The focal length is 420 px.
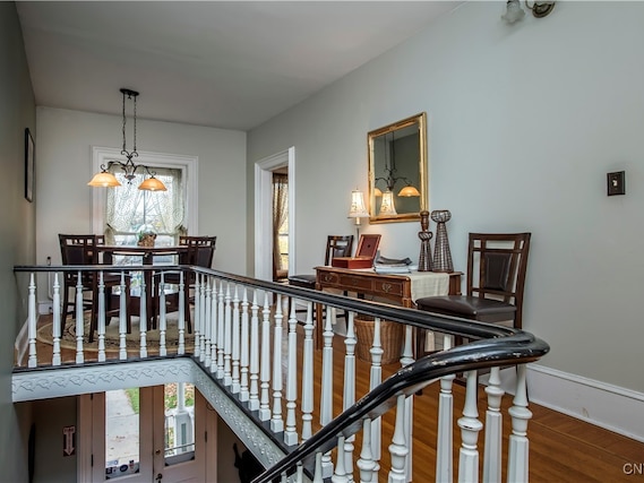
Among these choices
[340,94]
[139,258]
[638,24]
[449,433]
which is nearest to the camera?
[449,433]

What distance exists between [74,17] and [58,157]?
103 inches

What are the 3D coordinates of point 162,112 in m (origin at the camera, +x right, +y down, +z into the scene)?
(-2.10, -1.69, 5.43)

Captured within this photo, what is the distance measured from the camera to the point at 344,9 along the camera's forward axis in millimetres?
3031

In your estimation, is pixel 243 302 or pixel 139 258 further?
pixel 139 258

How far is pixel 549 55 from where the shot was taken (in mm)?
2478

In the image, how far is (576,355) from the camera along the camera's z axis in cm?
235

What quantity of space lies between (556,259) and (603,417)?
843mm

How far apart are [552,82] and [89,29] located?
11.2 feet

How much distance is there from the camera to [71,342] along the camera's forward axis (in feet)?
12.2

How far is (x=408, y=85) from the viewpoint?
3484 mm

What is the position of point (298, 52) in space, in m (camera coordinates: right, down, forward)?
(-0.21, -1.68, 3.73)

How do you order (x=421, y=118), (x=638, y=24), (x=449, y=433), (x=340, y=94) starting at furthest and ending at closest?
1. (x=340, y=94)
2. (x=421, y=118)
3. (x=638, y=24)
4. (x=449, y=433)

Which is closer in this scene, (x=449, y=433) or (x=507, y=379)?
(x=449, y=433)

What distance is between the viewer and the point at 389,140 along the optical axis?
11.9 ft

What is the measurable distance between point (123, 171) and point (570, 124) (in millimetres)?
5291

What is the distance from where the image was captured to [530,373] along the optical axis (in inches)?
101

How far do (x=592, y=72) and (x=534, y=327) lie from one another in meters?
1.45

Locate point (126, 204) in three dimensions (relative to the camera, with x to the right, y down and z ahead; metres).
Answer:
(-2.68, -0.51, 5.64)

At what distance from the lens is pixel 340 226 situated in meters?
4.29

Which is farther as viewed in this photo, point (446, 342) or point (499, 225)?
point (499, 225)

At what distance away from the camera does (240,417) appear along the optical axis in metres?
2.46

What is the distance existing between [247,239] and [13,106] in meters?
3.73
